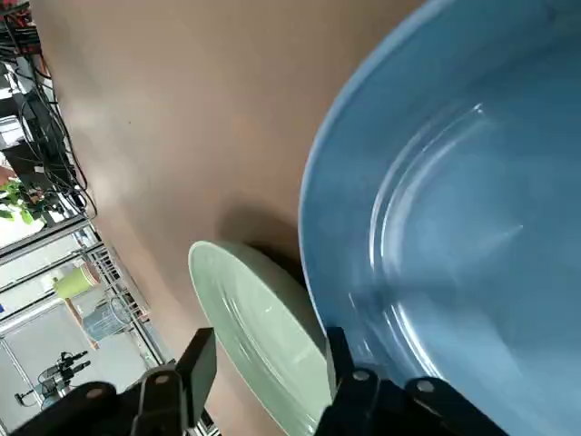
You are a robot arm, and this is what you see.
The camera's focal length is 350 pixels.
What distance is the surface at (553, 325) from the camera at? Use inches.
I'd say 3.9 in.
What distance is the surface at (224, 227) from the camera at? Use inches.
I'd say 10.9 in.
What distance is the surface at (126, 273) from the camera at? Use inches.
I'd say 43.2 in.
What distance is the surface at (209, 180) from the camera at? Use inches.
I'd say 10.1 in.
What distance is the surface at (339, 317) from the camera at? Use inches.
I'd say 5.5 in.
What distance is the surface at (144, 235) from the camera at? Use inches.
I'd say 22.3 in.
